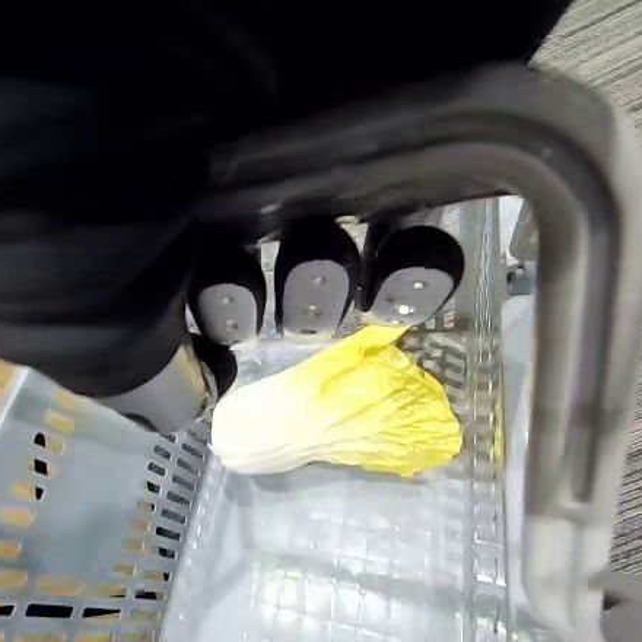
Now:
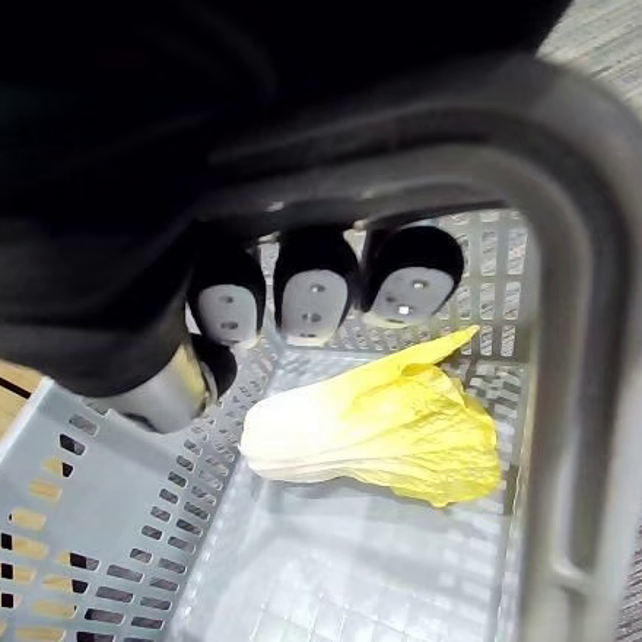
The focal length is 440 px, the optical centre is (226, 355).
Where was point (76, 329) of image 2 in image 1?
on the gripper
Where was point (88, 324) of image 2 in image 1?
on the gripper
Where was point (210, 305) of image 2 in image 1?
on the gripper
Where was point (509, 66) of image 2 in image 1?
on the gripper
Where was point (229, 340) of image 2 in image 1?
on the gripper
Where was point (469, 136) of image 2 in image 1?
on the gripper
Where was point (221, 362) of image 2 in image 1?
on the gripper
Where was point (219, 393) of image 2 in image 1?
on the gripper
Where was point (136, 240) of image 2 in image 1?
on the gripper
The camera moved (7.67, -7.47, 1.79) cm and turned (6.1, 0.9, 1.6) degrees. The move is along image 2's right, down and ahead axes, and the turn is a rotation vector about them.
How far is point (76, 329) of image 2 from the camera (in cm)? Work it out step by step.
Match in image 1: it moves with the camera, so can't triangulate
Depth by eye ≈ 6.9 cm
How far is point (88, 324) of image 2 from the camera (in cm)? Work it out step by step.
Match in image 1: it moves with the camera, so can't triangulate
Depth by eye ≈ 6.9 cm
